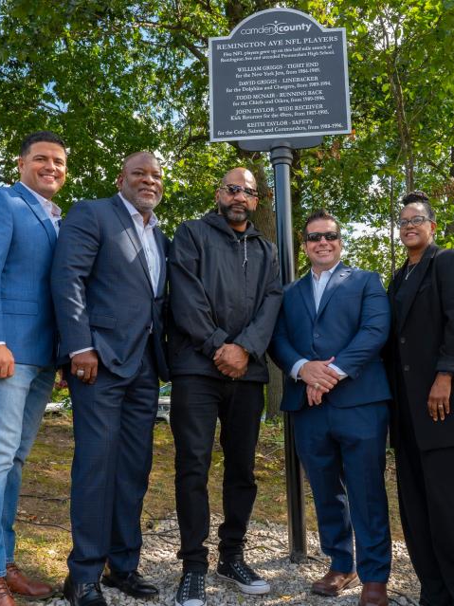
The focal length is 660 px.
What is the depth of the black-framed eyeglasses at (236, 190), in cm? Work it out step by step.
Endpoints: (219, 187), (257, 193)
Physical span ≈ 23.8 cm
Apparent span = √((257 − 219)² + (193 − 187)²) = 38 px
Depth = focal length × physical span ÷ apparent span = 660 × 23.8 ÷ 38 = 413.4 cm
